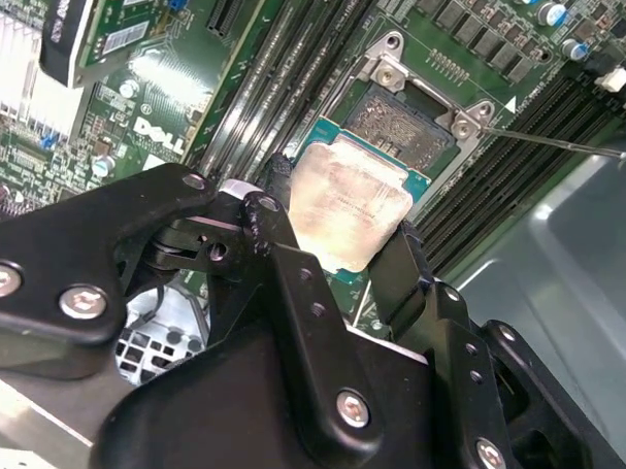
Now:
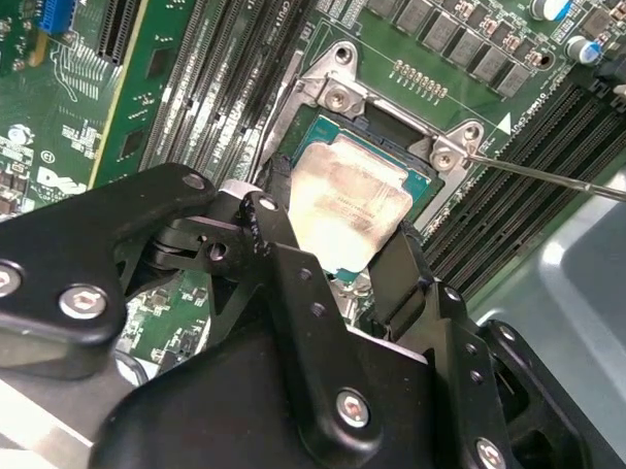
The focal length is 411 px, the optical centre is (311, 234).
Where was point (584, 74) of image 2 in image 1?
[573, 68]
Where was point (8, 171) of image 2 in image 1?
[112, 119]
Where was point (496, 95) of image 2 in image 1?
[506, 81]
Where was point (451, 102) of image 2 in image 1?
[471, 84]
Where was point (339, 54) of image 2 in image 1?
[390, 41]
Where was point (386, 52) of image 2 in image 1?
[425, 41]
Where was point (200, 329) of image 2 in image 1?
hidden
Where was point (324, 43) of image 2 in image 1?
[379, 32]
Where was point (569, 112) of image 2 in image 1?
[561, 98]
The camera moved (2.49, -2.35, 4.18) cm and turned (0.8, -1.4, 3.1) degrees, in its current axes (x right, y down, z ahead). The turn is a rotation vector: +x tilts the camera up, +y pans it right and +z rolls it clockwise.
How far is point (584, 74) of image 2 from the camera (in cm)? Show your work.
Match in image 1: (573, 68)
Lens distortion: small
With the camera's turn undone = (573, 68) rotated by (-0.8, 1.4, -3.1) degrees = (576, 58)
Shift in y = 58 - 74 = -16 px
Pixels from centre = 58 - 234 = -176 px
Depth = (focal length * move down - pixels from centre * move ahead) / shift = (411 * (-2.35) - (-176) * 4.18) / (-16) = (-965.85 - (-735.68)) / (-16) = -230.17 / (-16) = 14.4 cm
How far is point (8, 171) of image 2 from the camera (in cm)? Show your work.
Match in image 1: (112, 119)
Lens distortion: small
With the camera's turn undone = (112, 119) rotated by (-0.8, 1.4, -3.1) degrees = (119, 137)
Shift in x = 119 - 8 = 111 px
Pixels from centre = 119 - 311 = -192 px
Depth = (focal length * move right - pixels from centre * move ahead) / shift = (411 * 2.49 - (-192) * 4.18) / 111 = (1023.39 - (-802.56)) / 111 = 1825.95 / 111 = 16.4 cm
